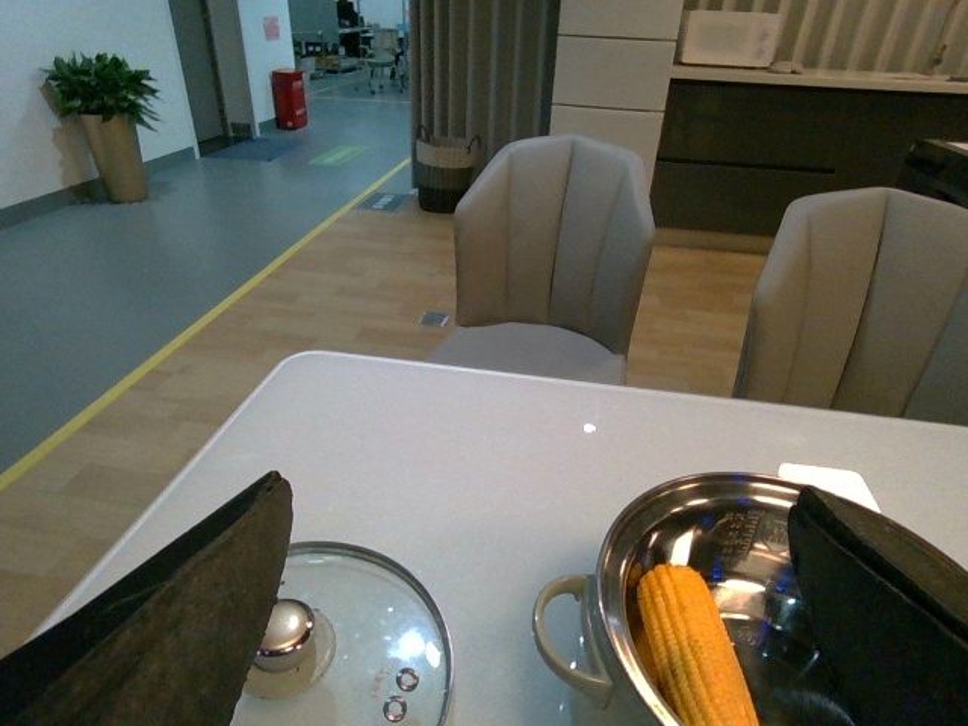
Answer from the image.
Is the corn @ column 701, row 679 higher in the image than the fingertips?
No.
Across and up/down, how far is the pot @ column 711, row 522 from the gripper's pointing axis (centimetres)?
Move 15.4 cm right and 23.8 cm down.
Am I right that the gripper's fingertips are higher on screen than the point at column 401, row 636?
Yes.
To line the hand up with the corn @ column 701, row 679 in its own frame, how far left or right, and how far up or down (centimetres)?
You'd move 11.1 cm right and 24.0 cm down.
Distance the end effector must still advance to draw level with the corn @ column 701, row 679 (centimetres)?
12.1 cm ahead.
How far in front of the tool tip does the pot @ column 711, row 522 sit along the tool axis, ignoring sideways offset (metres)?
Estimated 0.239 m.
